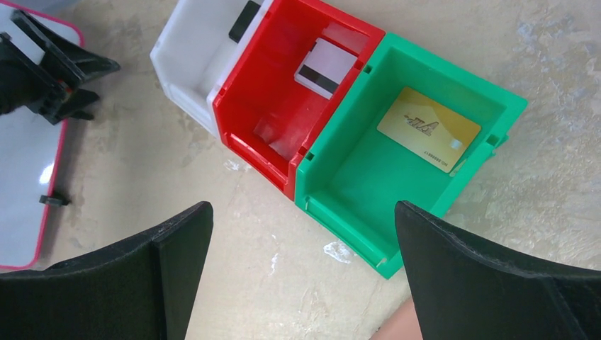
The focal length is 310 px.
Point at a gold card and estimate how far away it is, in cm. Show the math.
Location: (420, 123)
Opposite edges: (413, 152), (443, 105)
Size in pixels = sqrt((443 - 413)^2 + (152 - 105)^2) = 56 px
True size: about 5.3 cm
Depth = focal length * true size / size in pixels = 310 * 5.3 / 56 = 29.3 cm
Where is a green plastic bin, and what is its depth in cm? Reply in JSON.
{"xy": [361, 173], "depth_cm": 33.3}
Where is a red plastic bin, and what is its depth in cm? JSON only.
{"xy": [272, 113], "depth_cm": 37.8}
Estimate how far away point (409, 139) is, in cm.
31.4
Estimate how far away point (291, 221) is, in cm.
36.3
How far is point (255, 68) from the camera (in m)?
0.324
